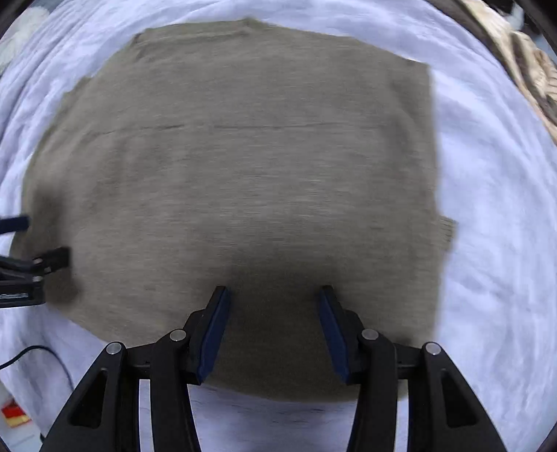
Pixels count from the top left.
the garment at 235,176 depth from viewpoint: 13.7 cm
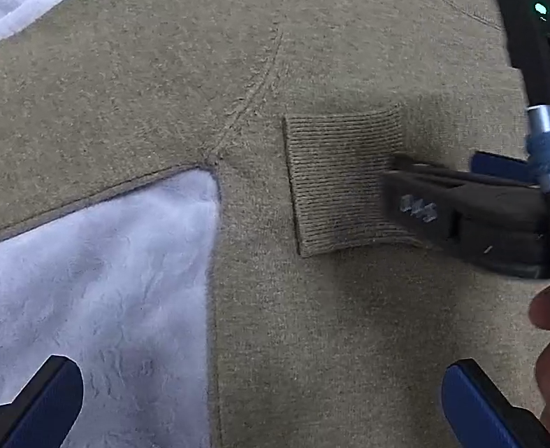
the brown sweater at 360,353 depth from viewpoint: 22.8 cm
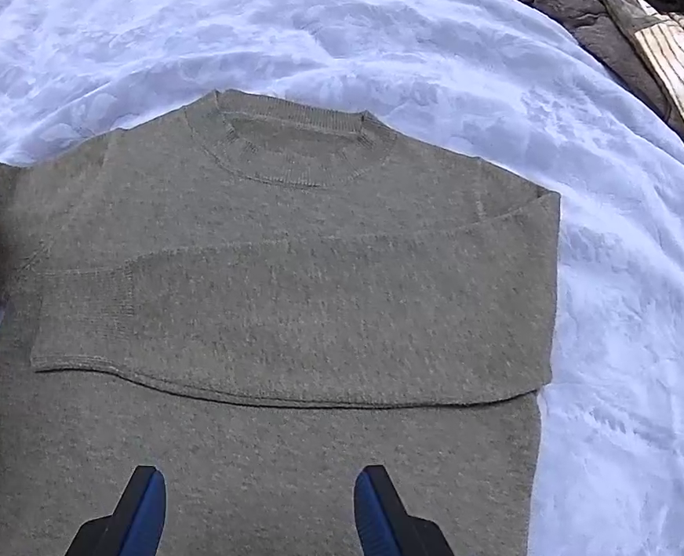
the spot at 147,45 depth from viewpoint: 46.6 cm
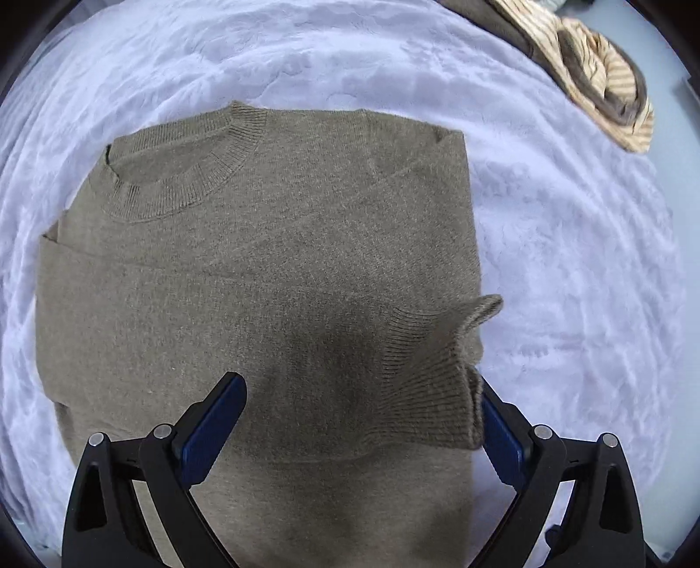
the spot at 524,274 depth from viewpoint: 18.3 cm
